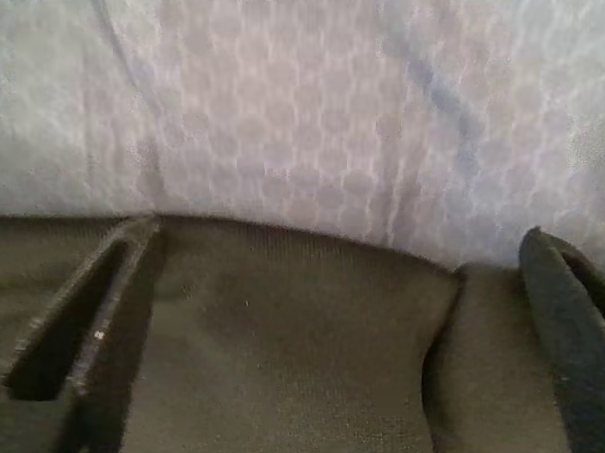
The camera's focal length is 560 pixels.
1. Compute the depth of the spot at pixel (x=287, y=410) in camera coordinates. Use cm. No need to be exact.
The spot at pixel (x=287, y=410) is at a depth of 13 cm.
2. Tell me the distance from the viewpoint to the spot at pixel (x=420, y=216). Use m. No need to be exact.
The spot at pixel (x=420, y=216) has a depth from the camera of 0.14 m.
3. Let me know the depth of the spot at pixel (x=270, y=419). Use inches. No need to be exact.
In camera coordinates, the spot at pixel (x=270, y=419) has a depth of 5 in.
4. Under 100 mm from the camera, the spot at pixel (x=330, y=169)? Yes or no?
no
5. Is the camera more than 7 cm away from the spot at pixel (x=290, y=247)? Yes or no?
yes
